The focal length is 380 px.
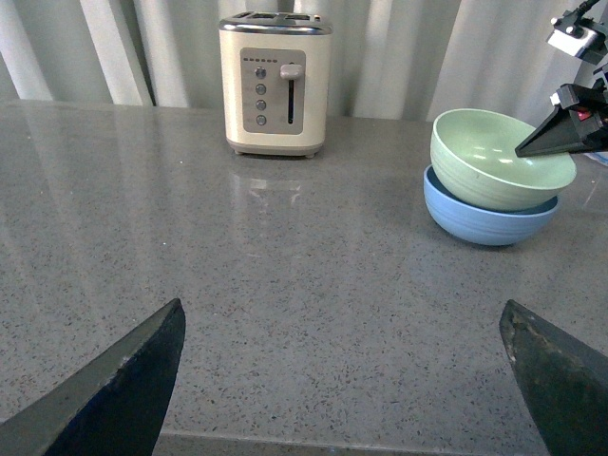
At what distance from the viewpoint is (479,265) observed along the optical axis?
1.194ft

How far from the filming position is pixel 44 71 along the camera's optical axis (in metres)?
0.77

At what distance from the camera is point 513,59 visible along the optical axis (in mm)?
715

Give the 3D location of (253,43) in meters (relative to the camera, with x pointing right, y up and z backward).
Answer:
(-0.063, 0.239, -0.473)

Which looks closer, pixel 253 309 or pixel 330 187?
pixel 253 309

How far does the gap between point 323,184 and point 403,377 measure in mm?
305

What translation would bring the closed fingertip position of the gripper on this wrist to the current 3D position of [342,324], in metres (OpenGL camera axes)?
(0.021, -0.049, -0.192)

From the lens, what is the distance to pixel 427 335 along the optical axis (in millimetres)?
287

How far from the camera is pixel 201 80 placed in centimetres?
77.9

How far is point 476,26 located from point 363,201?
46.1 centimetres

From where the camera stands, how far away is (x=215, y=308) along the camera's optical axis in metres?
0.30

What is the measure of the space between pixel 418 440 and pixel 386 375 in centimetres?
4.5

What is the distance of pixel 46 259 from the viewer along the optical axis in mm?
351

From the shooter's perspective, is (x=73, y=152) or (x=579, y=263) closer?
(x=579, y=263)

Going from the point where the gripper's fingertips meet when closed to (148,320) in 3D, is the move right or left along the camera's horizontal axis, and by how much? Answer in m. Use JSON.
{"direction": "left", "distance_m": 0.045}

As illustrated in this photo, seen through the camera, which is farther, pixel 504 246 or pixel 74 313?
pixel 504 246

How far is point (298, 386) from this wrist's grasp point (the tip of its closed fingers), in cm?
16.4

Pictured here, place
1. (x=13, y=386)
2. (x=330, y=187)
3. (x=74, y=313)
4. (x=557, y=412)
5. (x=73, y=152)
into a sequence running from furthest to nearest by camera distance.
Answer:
(x=73, y=152) > (x=330, y=187) > (x=74, y=313) > (x=13, y=386) > (x=557, y=412)

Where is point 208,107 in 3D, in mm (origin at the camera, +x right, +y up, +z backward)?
(-204, 270, -811)

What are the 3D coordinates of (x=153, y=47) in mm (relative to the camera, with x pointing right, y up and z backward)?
(-290, 360, -725)

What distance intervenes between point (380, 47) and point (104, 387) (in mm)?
757

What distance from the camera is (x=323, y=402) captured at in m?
0.24

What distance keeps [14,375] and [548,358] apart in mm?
299

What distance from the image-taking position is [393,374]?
0.26m

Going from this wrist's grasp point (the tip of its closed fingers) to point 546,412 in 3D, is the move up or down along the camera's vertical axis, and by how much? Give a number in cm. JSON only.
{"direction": "down", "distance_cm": 1.8}

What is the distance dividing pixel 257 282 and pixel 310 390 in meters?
0.12

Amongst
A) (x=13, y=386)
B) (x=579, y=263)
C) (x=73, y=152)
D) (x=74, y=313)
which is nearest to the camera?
(x=13, y=386)
